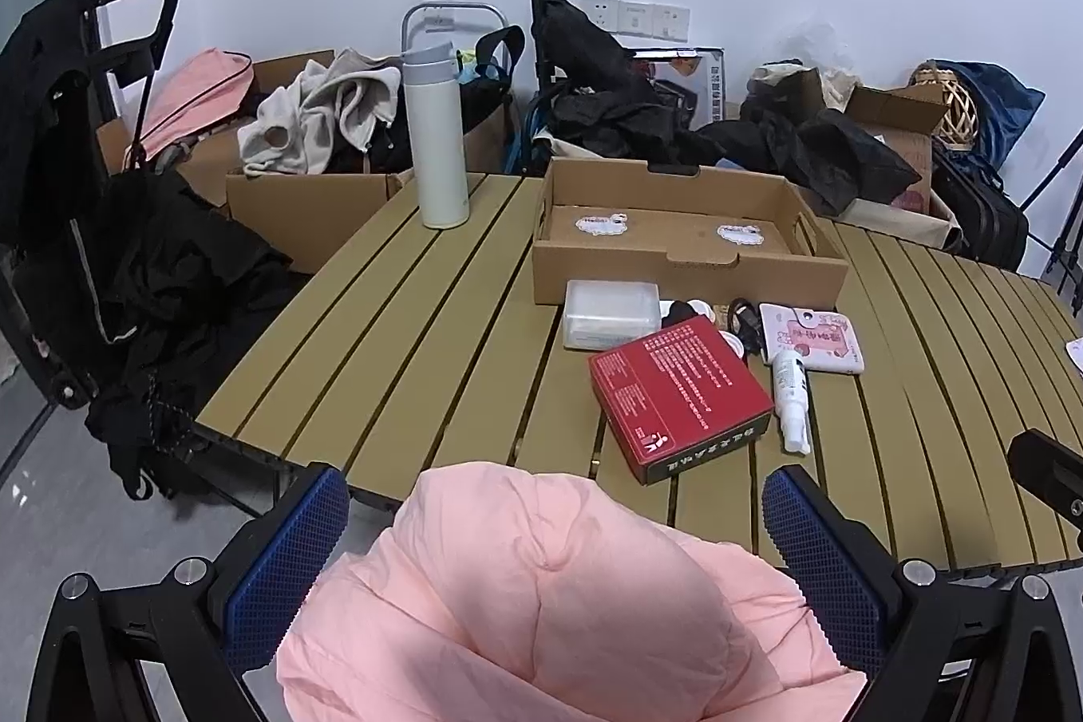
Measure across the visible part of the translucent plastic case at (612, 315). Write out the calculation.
True span ≈ 8.3 cm
Edges: (564, 315), (662, 317)
Apparent span = √((662 − 564)² + (317 − 315)²) = 98 px
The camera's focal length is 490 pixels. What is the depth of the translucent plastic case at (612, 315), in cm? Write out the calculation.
Depth = focal length × true span ÷ apparent span = 490 × 8.3 ÷ 98 = 41.5 cm
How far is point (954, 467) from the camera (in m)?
0.315
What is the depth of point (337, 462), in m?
0.337
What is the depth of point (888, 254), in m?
0.575
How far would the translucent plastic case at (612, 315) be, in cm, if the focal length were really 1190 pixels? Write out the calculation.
Depth = focal length × true span ÷ apparent span = 1190 × 8.3 ÷ 98 = 100.8 cm
